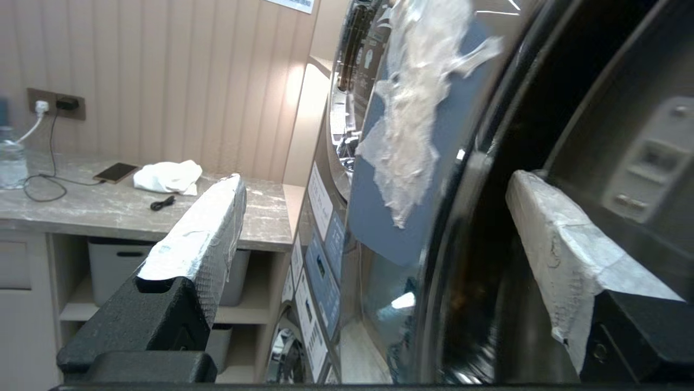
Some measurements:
the spot at x=244, y=119 depth: 1.5 m
measured distance the grey marble-pattern countertop at x=108, y=206 to the spot at x=91, y=90: 0.5 m
nearer to lens (the spot at x=163, y=124 / the grey marble-pattern countertop at x=108, y=206): the grey marble-pattern countertop at x=108, y=206
